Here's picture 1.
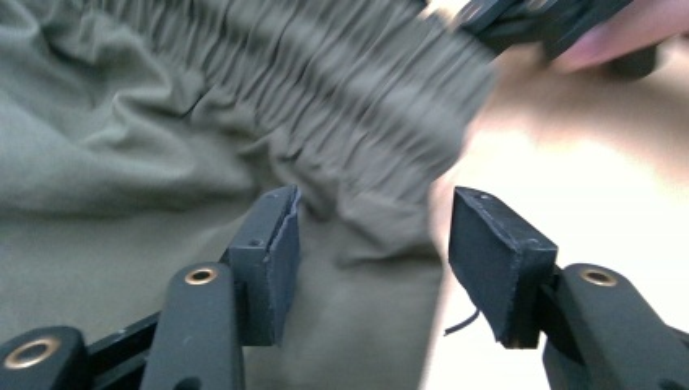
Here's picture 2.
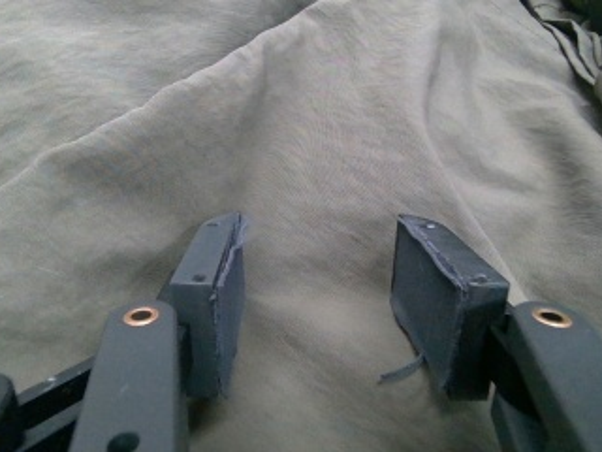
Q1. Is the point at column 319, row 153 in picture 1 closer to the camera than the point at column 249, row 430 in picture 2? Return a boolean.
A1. false

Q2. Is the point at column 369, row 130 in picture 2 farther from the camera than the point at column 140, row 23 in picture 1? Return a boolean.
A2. false

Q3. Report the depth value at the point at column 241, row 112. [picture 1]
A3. roughly 6.4 inches

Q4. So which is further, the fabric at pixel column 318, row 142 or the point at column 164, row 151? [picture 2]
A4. the fabric at pixel column 318, row 142

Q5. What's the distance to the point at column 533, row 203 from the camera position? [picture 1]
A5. roughly 6.0 inches

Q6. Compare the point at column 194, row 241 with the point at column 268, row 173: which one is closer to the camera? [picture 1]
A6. the point at column 194, row 241

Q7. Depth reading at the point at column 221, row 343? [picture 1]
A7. roughly 2.0 inches

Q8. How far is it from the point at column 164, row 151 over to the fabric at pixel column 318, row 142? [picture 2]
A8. roughly 1.8 inches

